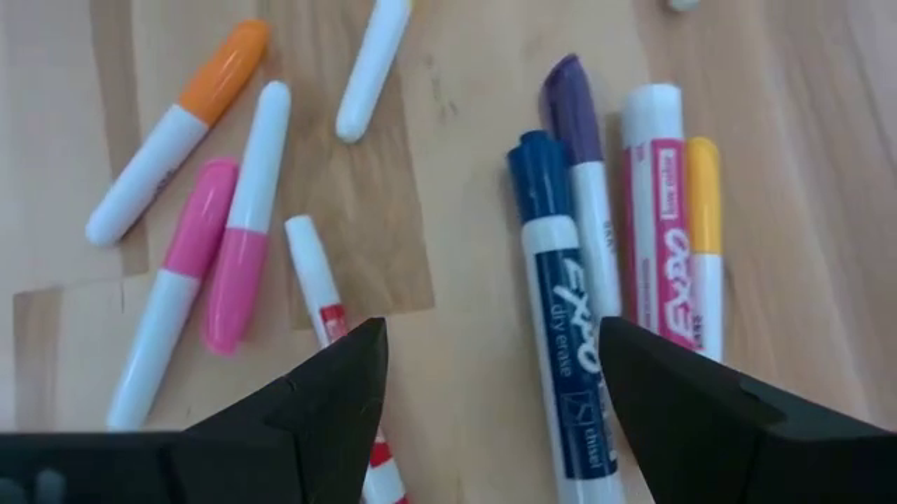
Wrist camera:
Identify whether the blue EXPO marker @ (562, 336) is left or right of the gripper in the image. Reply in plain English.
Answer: The lateral correction needed for the blue EXPO marker @ (562, 336) is to the right.
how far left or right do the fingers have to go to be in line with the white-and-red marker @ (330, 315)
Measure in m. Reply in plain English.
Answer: To line the gripper up with the white-and-red marker @ (330, 315), it needs to move 0.047 meters left.
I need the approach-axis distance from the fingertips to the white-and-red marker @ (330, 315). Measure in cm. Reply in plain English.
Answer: The forward offset of the white-and-red marker @ (330, 315) from the gripper's fingertips along the tool axis is 2.6 centimeters.
